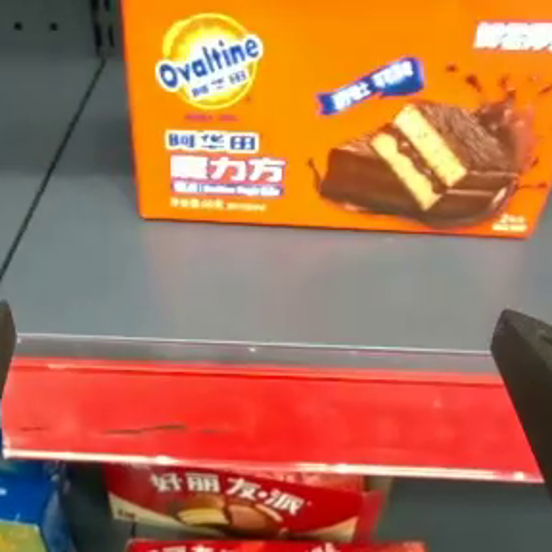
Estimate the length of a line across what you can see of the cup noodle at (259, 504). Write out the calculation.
Real span ≈ 24.9 cm
Endpoints: (110, 498), (380, 510)
Span in the image = sqrt((380 - 110)^2 + (510 - 498)^2) = 270 px
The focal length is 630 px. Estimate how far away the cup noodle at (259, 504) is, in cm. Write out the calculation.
Depth = focal length * real span / span in the image = 630 * 24.9 / 270 = 58.1 cm
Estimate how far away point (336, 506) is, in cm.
55.4
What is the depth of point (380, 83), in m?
0.244
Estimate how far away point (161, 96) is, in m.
0.258
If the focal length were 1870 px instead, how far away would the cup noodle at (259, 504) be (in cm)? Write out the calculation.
Depth = focal length * real span / span in the image = 1870 * 24.9 / 270 = 172.5 cm
